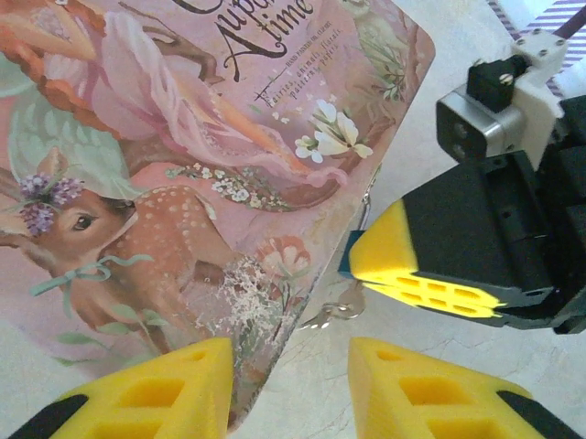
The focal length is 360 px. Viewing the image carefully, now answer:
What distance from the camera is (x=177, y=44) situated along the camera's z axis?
13.5cm

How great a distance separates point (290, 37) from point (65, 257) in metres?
0.131

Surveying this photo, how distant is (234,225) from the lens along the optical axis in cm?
11.8

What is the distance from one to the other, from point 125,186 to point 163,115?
0.097ft

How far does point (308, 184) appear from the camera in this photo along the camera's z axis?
138 millimetres

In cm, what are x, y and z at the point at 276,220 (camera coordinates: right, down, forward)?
(-0.4, 0.0, 12.6)

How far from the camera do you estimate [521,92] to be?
0.552 feet

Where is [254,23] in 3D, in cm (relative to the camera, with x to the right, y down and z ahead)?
(-1.5, -8.7, 15.7)

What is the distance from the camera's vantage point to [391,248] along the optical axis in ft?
0.510

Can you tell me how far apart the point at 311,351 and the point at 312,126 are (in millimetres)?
125

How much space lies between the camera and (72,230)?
3.84 inches

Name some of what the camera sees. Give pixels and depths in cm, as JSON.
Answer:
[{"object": "pink box", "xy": [184, 183], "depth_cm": 11.7}]

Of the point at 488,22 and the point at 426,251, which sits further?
the point at 488,22

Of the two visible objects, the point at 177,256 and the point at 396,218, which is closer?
the point at 177,256

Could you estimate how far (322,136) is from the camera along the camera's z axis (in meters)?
0.150

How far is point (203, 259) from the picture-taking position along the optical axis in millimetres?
110

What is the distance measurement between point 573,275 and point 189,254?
5.00 inches

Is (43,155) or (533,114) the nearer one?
(43,155)
